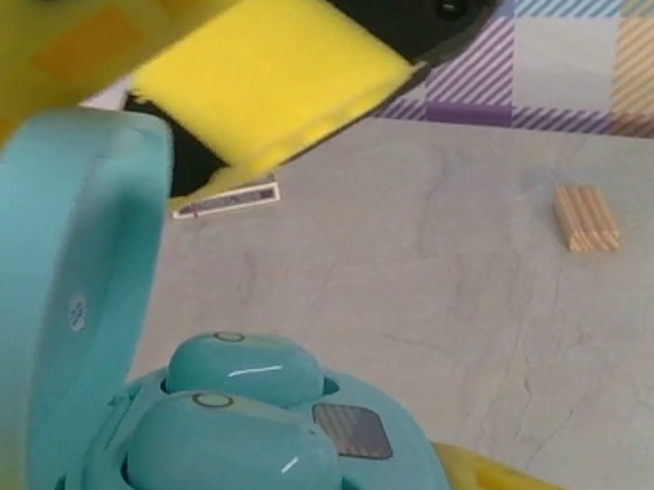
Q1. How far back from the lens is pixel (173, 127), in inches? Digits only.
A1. 5.5

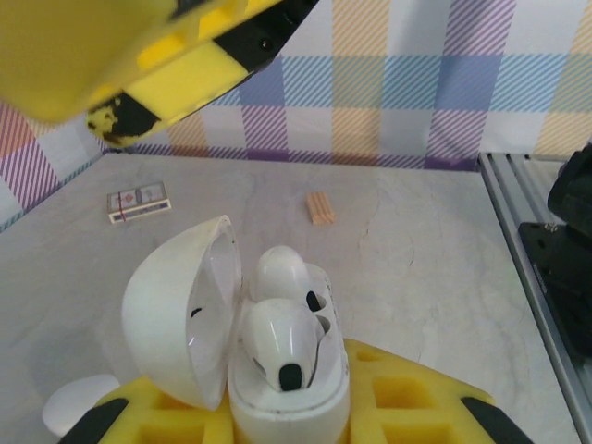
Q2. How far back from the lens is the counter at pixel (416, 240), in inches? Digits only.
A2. 18.4

